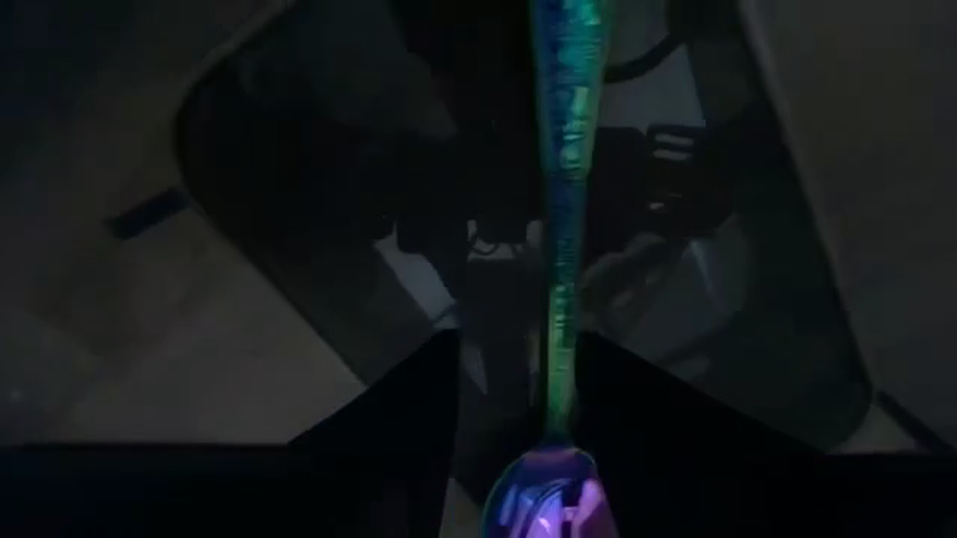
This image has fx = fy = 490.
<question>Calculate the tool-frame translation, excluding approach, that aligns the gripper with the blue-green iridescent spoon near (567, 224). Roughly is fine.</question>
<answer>Right by 0.01 m, then up by 0.03 m</answer>
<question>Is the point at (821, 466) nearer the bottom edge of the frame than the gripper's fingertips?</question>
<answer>Yes</answer>
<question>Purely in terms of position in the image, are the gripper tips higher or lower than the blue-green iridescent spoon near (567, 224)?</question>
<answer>Lower</answer>
